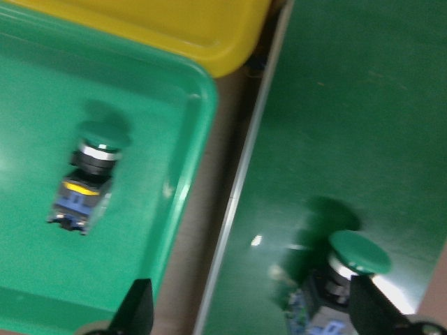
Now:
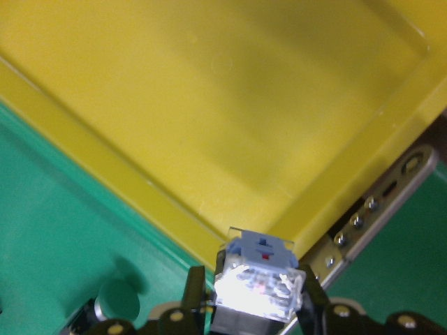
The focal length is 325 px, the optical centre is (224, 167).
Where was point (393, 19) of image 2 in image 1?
out of view
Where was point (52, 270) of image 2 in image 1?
[27, 157]
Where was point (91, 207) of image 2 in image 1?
[34, 62]
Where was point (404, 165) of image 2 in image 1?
out of view
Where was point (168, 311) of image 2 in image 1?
on the gripper
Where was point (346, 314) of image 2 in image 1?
on the gripper
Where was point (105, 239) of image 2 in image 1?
[64, 93]
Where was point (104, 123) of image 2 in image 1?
out of view
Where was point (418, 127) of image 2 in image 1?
out of view
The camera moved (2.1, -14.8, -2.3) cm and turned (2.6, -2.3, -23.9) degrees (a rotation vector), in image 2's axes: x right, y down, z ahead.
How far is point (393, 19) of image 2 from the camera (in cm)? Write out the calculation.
Match in image 1: out of view, so can't triangulate
Depth by eye ~ 23.0 cm
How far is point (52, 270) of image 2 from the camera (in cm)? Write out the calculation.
Match in image 1: (27, 157)
Lens distortion: small
Without the rotation = (27, 157) rotated by (-2.6, 2.3, 23.9) degrees = (62, 97)
Shift in y = 97 - 270 = -173 px
Pixels from centre = 97 - 167 = -70 px
Depth = (focal length * move down - pixels from centre * move ahead) / shift = (325 * (-14.8) - (-70) * (-2.3)) / (-173) = (-4810 - 161) / (-173) = -4971 / (-173) = 28.7 cm
